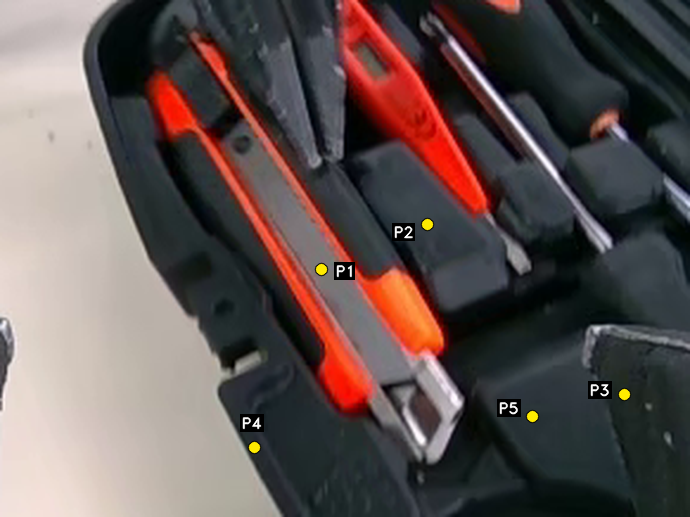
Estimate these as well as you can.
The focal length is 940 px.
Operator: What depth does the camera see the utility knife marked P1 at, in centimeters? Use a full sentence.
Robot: The photo places the utility knife marked P1 at a depth of 22.6 cm.
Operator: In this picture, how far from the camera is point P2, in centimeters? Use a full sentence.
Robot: In camera coordinates, point P2 has a depth of 23.2 cm.
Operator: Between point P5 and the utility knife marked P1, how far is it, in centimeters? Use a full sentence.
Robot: In the real scene, the utility knife marked P1 and point P5 are separated by 5.9 cm, point to point.
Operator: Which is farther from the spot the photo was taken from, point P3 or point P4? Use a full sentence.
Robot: Seen from the camera, of point P3 and point P4 the further one is point P4.
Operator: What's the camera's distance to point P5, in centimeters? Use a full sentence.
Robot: The distance between the camera and point P5 comes out to 20.2 cm.
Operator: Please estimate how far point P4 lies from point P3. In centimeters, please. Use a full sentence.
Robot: distance from point P4 to point P3 is roughly 10.8 cm
